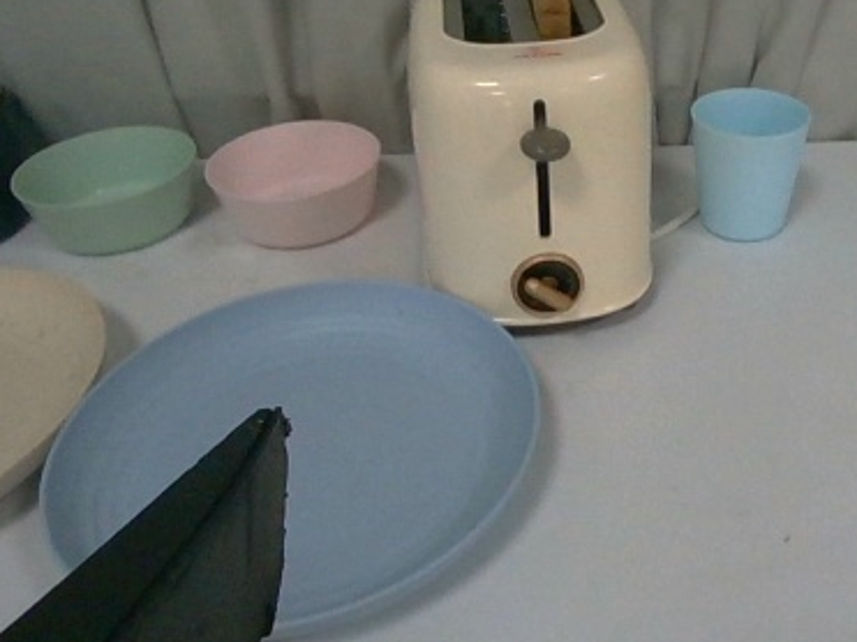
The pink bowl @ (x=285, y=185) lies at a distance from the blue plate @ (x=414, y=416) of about 10.7 inches.
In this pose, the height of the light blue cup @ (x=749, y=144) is 3.2 inches.
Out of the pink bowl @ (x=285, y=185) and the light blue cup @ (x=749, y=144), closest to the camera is the light blue cup.
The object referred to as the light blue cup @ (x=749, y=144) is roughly 4.1 inches long.
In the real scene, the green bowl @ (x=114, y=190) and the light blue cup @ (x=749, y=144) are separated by 17.9 inches, point to point.
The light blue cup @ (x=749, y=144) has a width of 2.6 inches.
